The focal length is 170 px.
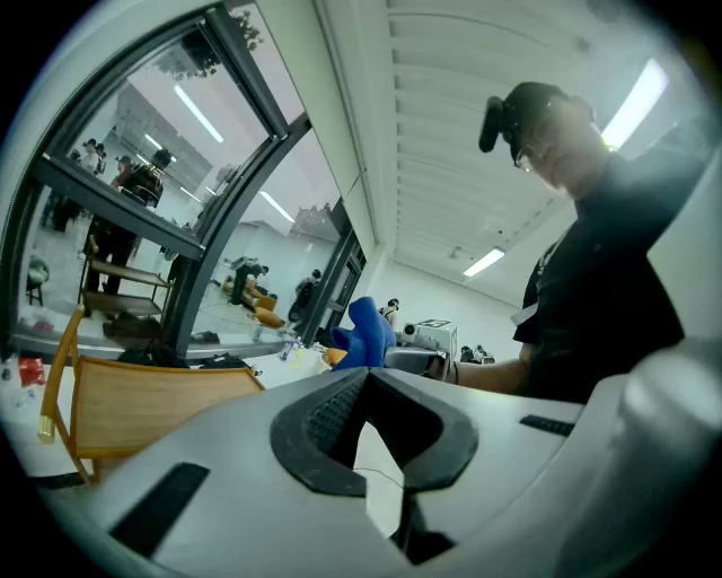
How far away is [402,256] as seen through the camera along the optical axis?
4.040 m

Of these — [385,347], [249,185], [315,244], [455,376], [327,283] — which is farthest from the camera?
[327,283]

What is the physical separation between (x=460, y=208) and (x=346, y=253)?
5.666 feet

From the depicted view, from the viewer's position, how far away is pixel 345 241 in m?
2.461

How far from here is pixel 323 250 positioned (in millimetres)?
2211

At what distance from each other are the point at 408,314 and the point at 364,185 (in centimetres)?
281.8

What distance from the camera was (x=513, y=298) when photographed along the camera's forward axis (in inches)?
136.52

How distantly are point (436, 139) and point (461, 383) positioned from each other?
204.0 cm

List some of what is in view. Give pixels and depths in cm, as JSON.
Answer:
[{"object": "blue cloth", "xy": [364, 333], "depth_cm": 16.7}]

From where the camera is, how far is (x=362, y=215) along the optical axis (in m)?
2.260

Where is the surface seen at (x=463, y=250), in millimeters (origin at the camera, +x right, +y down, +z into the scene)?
(1795, -680, 2843)

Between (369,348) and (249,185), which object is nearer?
(369,348)

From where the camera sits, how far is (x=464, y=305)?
3.855 meters

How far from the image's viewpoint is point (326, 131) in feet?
3.244

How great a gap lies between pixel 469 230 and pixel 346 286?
2.197m

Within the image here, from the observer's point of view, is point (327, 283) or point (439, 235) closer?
point (327, 283)

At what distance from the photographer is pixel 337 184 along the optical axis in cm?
142.8

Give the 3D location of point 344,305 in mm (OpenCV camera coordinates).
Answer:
(-371, 335, 3099)
